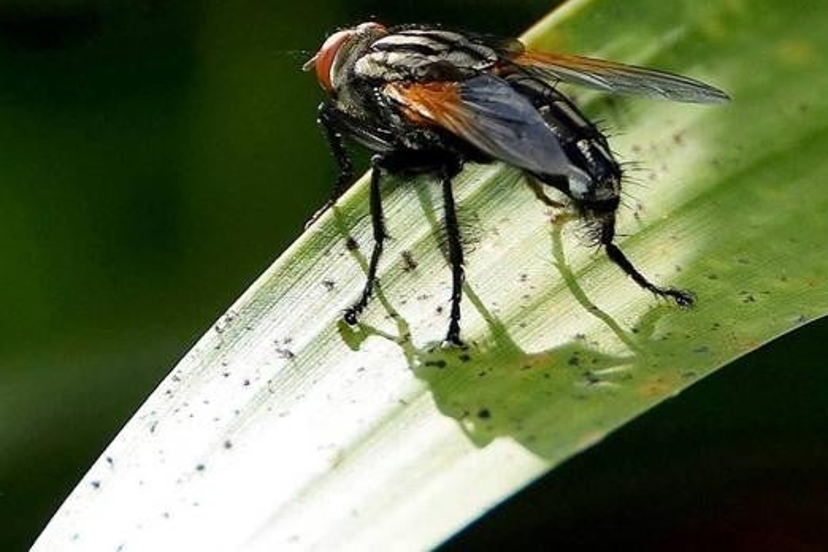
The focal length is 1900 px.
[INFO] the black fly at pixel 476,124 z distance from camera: 5.5 centimetres
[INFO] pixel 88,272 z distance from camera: 6.4 centimetres
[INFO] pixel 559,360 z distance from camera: 5.0 centimetres
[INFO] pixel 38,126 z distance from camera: 6.4 centimetres
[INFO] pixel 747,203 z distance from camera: 5.3 centimetres
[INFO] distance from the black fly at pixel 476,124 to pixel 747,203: 0.8 centimetres
